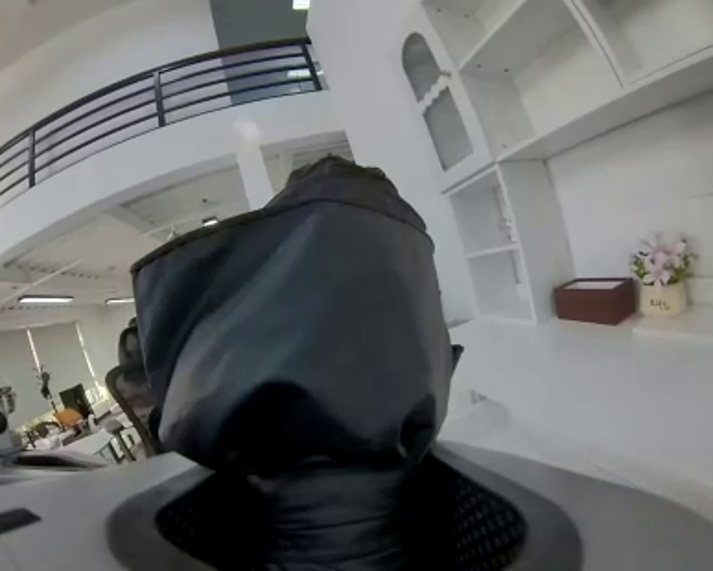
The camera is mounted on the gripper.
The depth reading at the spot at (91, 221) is 2.2 meters.
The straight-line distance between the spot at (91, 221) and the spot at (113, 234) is 0.5 meters.
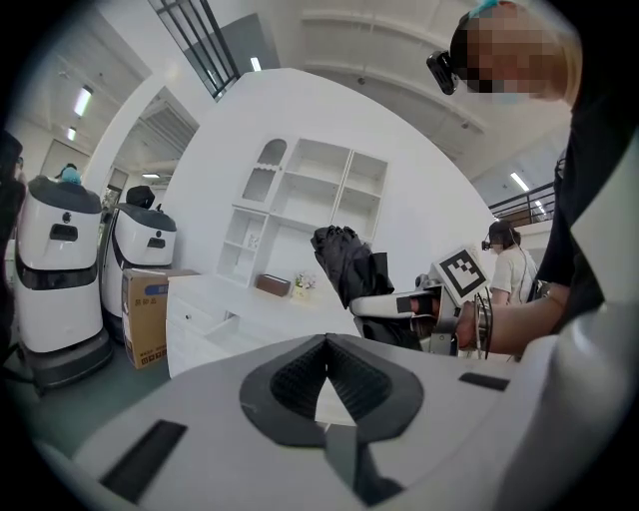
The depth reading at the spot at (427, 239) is 1.2 meters.
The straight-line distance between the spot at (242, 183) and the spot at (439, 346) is 1.2 meters.
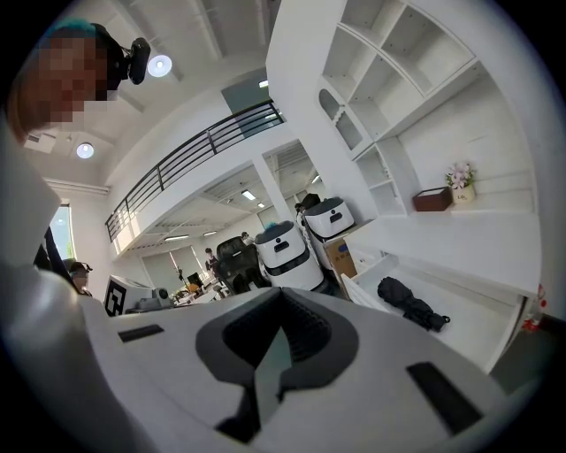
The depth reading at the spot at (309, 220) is 1.7 meters.
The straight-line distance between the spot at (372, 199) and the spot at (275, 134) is 2.2 meters.
